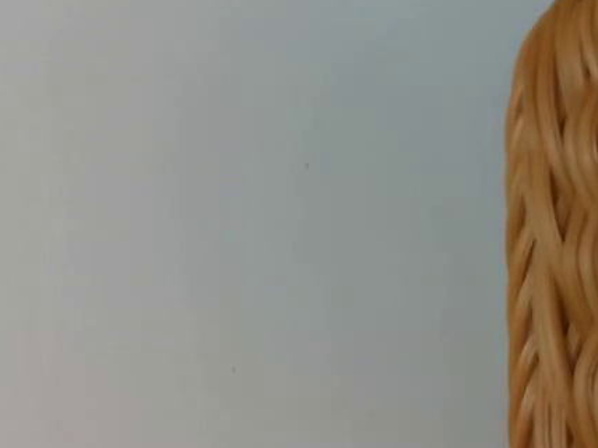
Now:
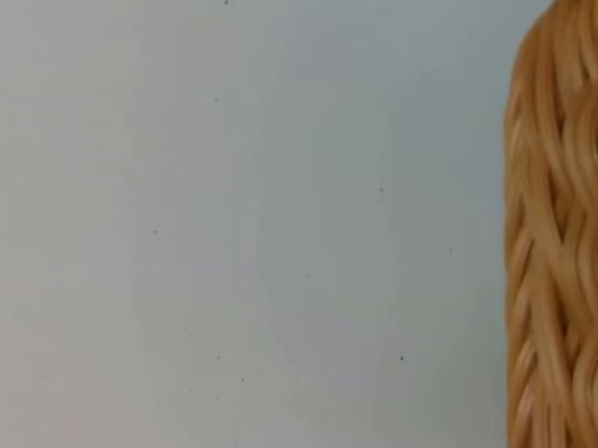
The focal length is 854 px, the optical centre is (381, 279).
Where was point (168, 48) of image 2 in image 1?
[249, 188]
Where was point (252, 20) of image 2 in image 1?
[325, 163]
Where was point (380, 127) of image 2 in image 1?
[440, 260]
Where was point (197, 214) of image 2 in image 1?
[269, 341]
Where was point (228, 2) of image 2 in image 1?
[304, 147]
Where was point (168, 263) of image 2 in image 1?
[240, 387]
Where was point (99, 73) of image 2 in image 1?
[188, 211]
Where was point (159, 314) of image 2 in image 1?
[230, 436]
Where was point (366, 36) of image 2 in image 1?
[428, 176]
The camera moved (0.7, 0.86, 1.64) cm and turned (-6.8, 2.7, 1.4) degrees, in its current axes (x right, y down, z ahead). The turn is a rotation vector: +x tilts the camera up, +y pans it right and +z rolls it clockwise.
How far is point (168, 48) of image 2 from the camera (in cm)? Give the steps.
Same point in image 1: (249, 188)
Lens distortion: small
Without the rotation = (249, 188) rotated by (6.8, -2.7, -1.4) degrees = (201, 86)
Parallax in y = 86 - 48 = 38 px
Pixels from centre = 86 - 279 = -193 px
Depth = (focal length · move down - pixels from centre · move ahead) / parallax = (854 · 0.86 - (-193) · 1.64) / 38 = (734.44 - (-316.52)) / 38 = 1050.96 / 38 = 27.7 cm
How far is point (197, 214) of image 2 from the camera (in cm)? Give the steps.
Same point in image 1: (269, 341)
Lens distortion: small
Without the rotation = (269, 341) rotated by (6.8, -2.7, -1.4) degrees = (228, 243)
Parallax in x = 228 - 197 = 31 px
Pixels from centre = 228 - 381 = -153 px
Depth = (focal length · move right - pixels from centre · move ahead) / parallax = (854 · 0.7 - (-153) · 1.64) / 31 = (597.8 - (-250.92)) / 31 = 848.72 / 31 = 27.4 cm
